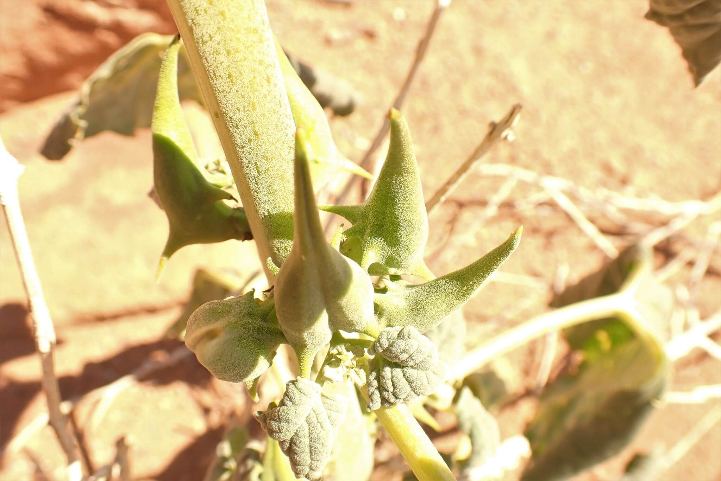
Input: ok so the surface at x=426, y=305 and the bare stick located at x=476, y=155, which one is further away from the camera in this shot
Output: The bare stick located at x=476, y=155 is more distant.
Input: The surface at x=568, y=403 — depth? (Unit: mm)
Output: The depth is 179 millimetres.
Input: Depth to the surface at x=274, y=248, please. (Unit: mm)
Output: Approximately 94 millimetres.
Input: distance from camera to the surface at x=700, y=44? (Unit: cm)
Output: Estimated at 11 centimetres.
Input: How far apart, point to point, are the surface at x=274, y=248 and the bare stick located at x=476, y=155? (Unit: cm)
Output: Just about 4 centimetres.
